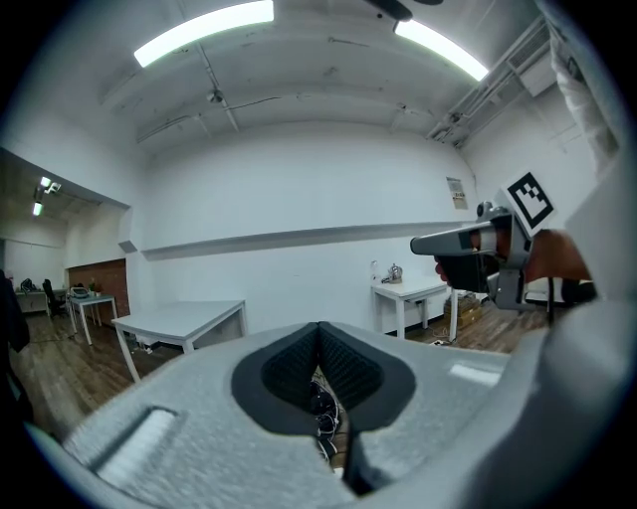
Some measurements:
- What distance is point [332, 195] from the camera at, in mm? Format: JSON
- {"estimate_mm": 1675}
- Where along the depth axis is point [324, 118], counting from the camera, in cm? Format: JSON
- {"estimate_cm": 172.9}
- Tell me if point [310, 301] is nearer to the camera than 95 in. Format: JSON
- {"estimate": true}
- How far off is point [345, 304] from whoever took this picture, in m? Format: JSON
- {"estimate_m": 1.743}
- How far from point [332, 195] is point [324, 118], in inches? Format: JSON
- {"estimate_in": 49.1}
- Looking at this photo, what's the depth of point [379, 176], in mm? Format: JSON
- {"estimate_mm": 1754}
